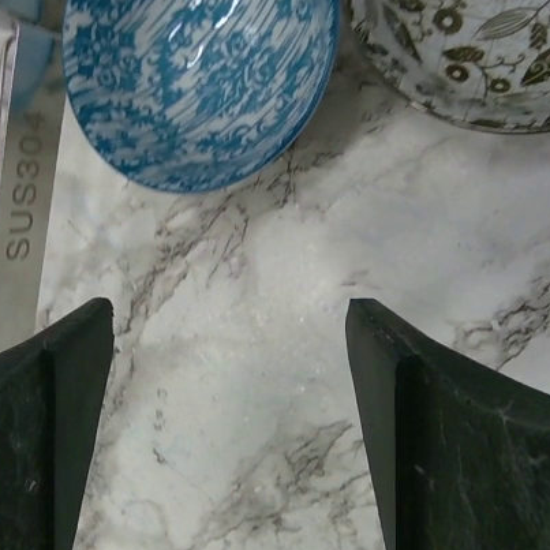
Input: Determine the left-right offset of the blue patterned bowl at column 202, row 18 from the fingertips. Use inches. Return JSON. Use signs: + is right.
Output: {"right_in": -0.6}
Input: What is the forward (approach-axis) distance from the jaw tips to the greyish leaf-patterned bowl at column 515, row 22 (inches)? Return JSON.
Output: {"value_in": 4.2}
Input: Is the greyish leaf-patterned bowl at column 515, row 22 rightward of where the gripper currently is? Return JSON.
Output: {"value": true}
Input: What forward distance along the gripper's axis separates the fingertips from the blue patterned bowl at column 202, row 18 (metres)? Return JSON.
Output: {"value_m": 0.153}
